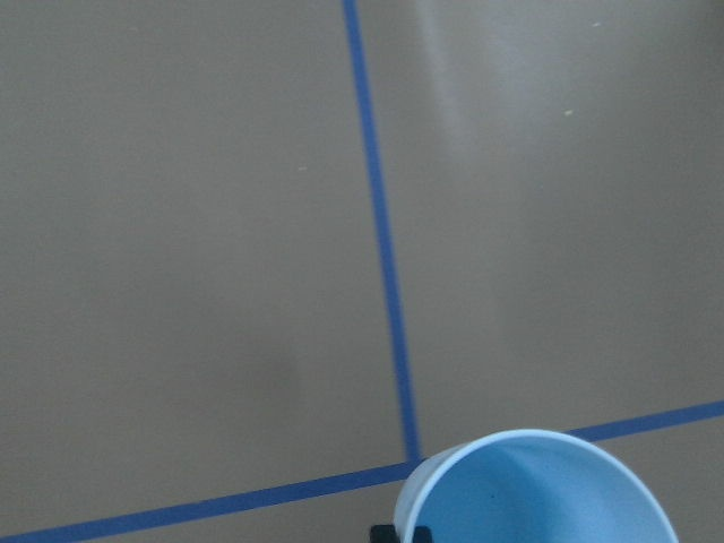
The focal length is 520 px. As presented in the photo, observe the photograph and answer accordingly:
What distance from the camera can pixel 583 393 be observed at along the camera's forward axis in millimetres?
352

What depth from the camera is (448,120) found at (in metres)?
0.380

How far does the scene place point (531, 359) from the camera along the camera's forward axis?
35.2 centimetres

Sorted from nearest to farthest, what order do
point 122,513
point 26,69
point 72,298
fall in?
point 122,513
point 72,298
point 26,69

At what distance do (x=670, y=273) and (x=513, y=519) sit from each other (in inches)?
9.52

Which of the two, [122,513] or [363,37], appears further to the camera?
[363,37]

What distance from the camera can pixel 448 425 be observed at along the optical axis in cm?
33.7

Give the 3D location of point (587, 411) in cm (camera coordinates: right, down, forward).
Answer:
(15.0, 9.2, 35.0)

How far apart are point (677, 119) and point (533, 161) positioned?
0.125 metres

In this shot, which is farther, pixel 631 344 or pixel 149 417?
pixel 631 344

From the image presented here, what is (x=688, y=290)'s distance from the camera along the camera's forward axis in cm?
37.6

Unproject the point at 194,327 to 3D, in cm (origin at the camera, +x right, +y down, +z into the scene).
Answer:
(-10.6, 3.4, 33.1)

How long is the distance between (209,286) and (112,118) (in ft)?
0.438

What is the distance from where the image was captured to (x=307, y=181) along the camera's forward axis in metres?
0.359

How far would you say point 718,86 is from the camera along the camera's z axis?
0.413m

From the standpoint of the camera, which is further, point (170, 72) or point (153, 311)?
point (170, 72)

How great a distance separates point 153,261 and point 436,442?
215mm

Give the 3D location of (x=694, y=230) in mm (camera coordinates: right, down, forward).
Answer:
(245, -32, 386)

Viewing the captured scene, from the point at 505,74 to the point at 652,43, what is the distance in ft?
0.421

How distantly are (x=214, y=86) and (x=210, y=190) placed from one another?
76 mm

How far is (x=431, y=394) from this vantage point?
1.115ft

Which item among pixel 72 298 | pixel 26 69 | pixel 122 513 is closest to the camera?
pixel 122 513

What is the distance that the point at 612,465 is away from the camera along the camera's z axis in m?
0.194
